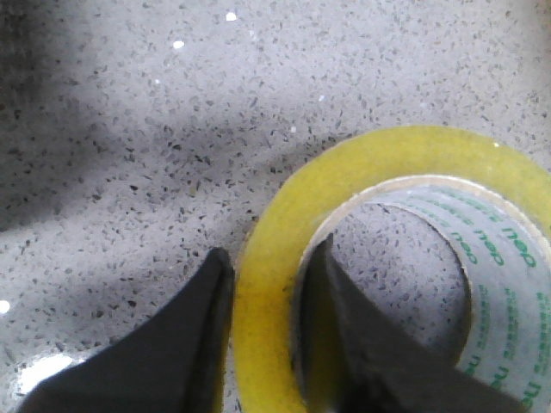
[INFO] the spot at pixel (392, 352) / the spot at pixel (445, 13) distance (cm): 16.3
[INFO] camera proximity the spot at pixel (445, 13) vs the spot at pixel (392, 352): spot at pixel (392, 352)
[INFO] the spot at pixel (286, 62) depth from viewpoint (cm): 17.1
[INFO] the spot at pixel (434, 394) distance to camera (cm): 6.3
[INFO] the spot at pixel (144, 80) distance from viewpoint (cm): 16.1
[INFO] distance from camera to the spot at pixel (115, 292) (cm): 14.8
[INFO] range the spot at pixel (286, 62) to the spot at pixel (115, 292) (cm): 10.8
